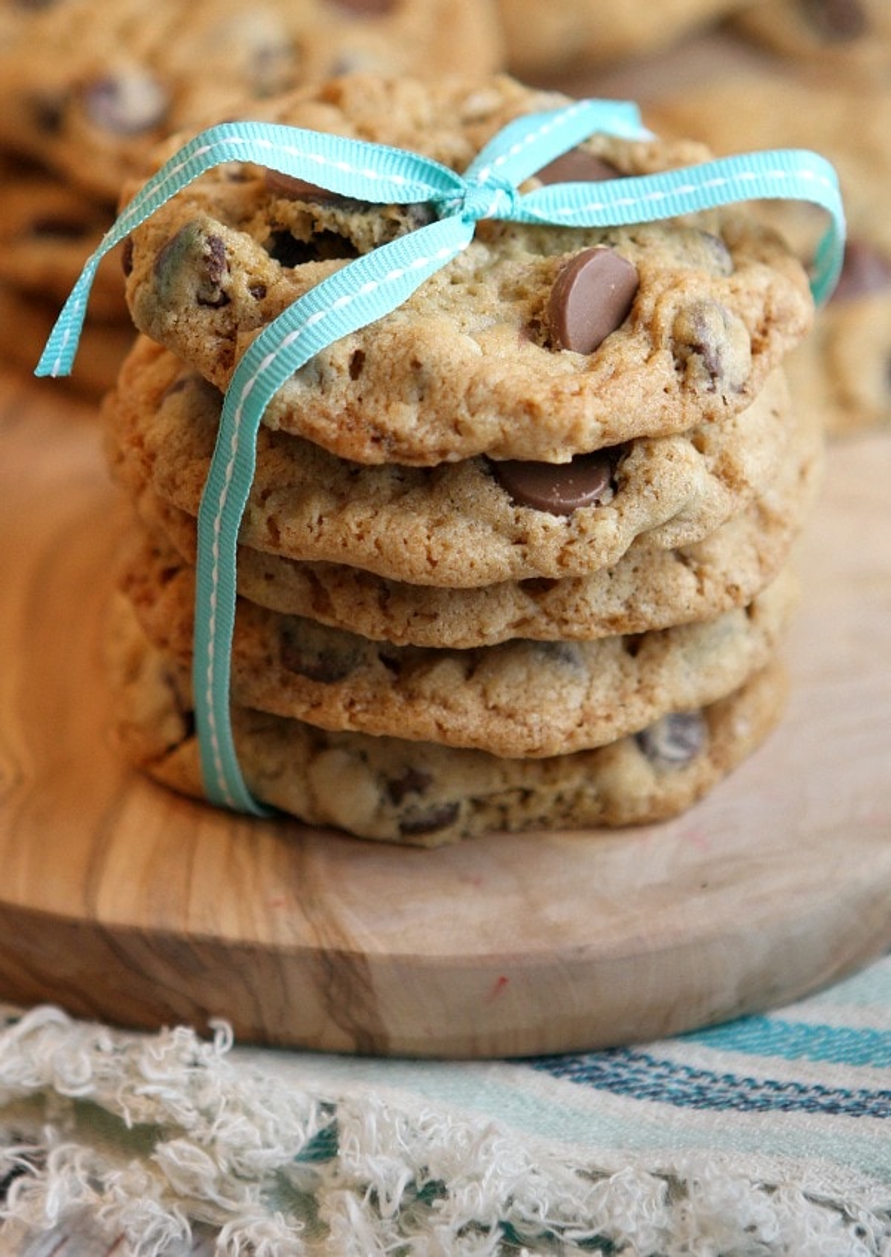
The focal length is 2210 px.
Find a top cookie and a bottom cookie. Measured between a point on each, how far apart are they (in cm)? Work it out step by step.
Top cookie: at (472, 302), depth ≈ 24.0 cm
Bottom cookie: at (429, 770), depth ≈ 25.9 cm
Gap in the image plane ≈ 5.2 cm
Depth gap = 25.9 − 24.0 = 1.9 cm
Straight-line distance = √(gap in the image plane² + depth gap²) = √(5.2² + 1.9²) = 5.5 cm
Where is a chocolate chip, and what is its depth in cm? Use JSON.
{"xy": [559, 482], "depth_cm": 23.3}
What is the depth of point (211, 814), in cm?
26.7
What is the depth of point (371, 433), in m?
0.227
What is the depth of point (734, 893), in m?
0.254
